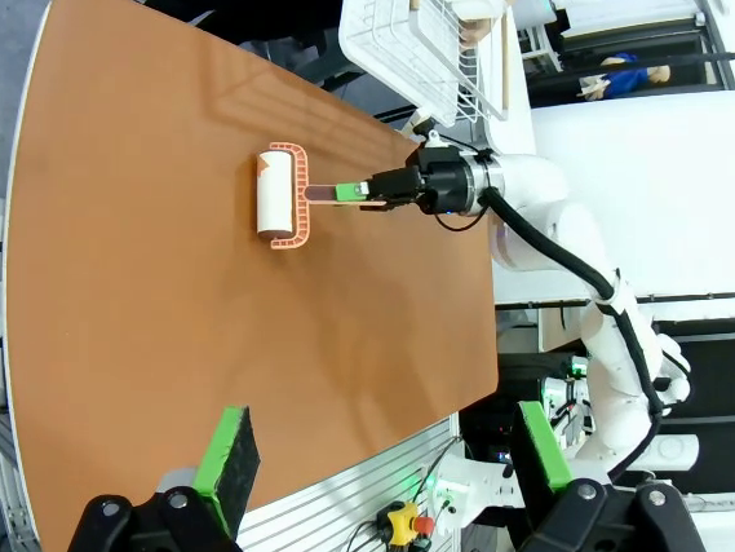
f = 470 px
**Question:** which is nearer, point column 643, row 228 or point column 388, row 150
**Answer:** point column 388, row 150

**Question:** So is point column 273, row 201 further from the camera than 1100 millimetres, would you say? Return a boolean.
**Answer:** False

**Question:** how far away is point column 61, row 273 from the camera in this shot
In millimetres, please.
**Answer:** 347

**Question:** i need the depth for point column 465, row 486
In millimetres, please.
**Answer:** 1030

